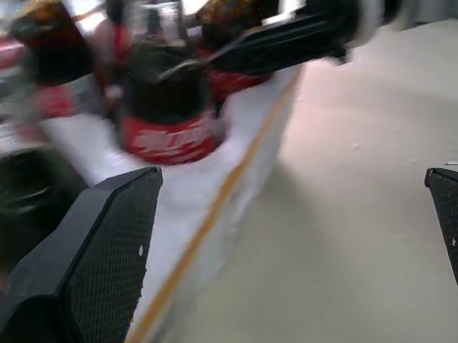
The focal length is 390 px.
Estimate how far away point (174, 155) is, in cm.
20.1
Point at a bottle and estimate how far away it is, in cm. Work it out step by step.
Pixel: (37, 19)
Endpoints: (8, 32), (67, 8)
Apparent size = √((67 - 8)² + (32 - 8)²) = 64 px
True size ≈ 3.3 cm
Distance from the camera = focal length × true size / apparent size = 390 × 3.3 / 64 = 20.1 cm
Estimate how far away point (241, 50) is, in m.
0.224
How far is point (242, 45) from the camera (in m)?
0.223
